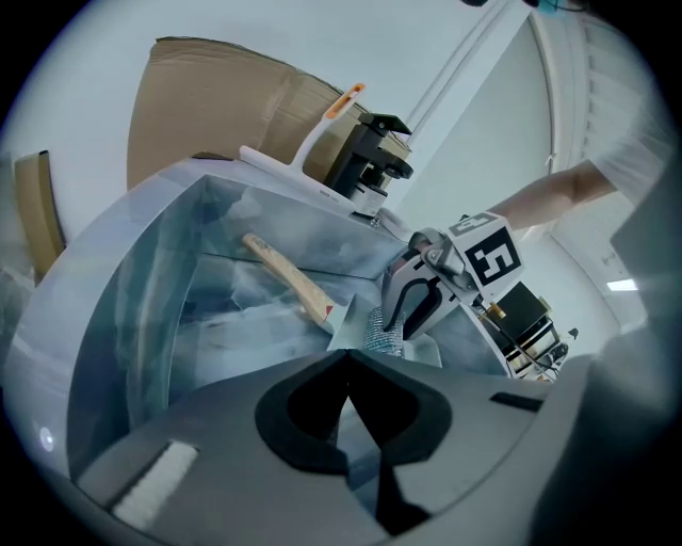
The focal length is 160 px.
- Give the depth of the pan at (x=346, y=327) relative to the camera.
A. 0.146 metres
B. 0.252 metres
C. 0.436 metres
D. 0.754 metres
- B
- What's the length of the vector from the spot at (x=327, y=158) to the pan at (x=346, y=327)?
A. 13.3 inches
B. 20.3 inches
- A
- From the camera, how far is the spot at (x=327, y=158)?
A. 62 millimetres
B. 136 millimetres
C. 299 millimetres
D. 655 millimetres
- C
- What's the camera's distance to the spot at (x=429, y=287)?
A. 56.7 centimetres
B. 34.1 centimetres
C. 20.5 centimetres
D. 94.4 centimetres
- C
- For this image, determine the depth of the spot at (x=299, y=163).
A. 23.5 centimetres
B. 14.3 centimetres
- A
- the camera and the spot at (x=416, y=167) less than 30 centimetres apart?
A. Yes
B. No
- B
